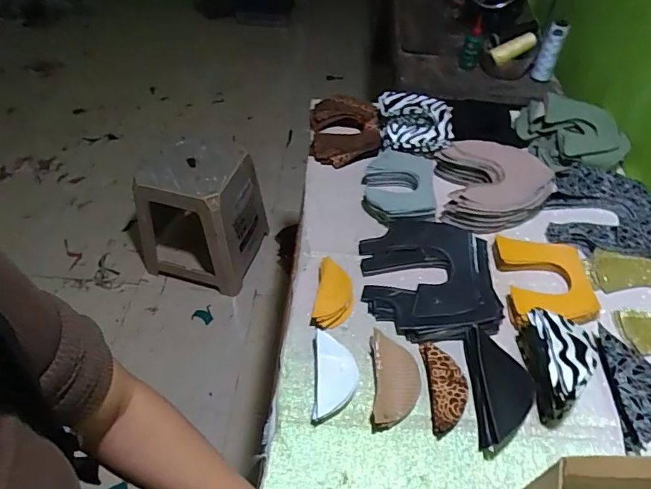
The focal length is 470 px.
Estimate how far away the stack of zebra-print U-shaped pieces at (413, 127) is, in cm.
91.4
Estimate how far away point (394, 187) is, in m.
0.807
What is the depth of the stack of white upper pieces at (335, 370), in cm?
59.6
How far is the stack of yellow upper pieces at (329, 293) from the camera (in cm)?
69.0
